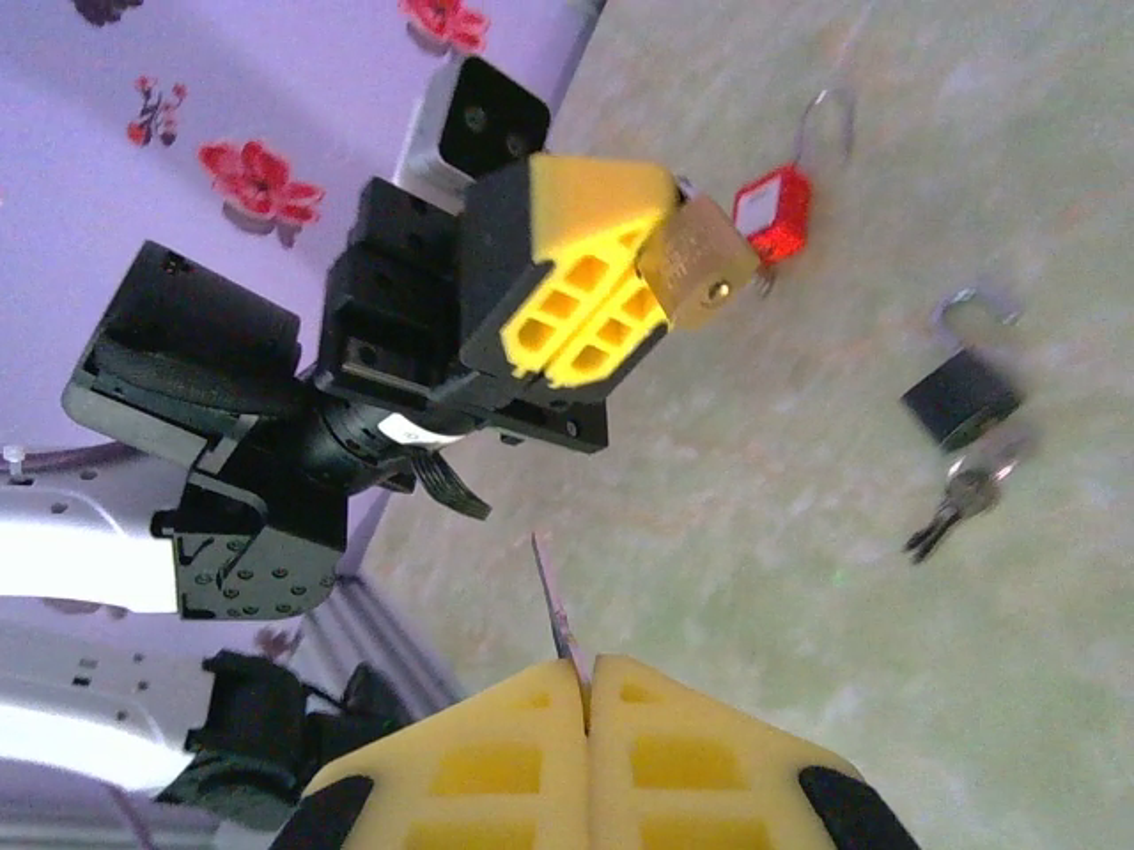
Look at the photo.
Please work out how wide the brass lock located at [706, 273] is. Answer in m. Somewhere near 0.023 m.
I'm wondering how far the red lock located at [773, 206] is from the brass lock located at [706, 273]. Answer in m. They're about 0.233 m apart.
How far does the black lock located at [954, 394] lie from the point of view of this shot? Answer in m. The camera is 0.250 m from the black lock located at [954, 394].
